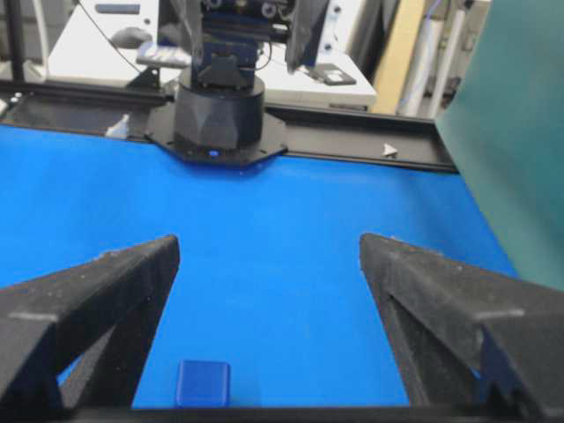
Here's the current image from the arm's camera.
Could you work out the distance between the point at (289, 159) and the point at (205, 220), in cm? ~19.5 centimetres
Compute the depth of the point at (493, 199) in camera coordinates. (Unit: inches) ~29.7 inches
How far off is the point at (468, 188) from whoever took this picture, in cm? ~82.9 centimetres
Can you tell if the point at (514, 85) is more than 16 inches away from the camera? Yes
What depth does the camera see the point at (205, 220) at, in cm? ~66.7 centimetres
